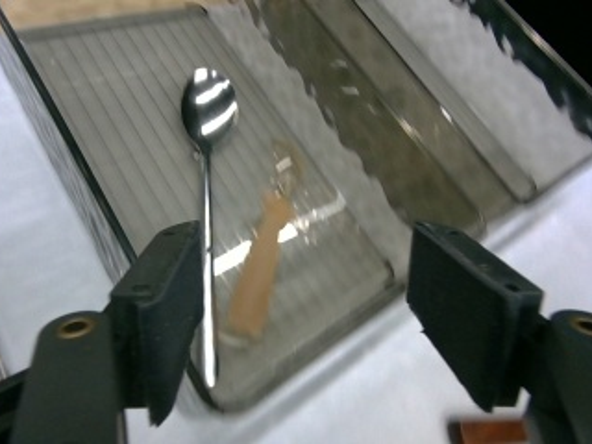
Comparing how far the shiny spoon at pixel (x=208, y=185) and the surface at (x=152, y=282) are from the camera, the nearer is the surface at (x=152, y=282).
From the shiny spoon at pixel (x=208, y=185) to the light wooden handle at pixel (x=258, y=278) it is 6 cm.
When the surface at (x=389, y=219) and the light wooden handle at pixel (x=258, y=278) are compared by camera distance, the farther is the surface at (x=389, y=219).
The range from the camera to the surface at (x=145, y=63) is 27 cm.
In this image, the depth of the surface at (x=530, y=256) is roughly 31 cm.
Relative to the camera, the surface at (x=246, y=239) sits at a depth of 23 cm.
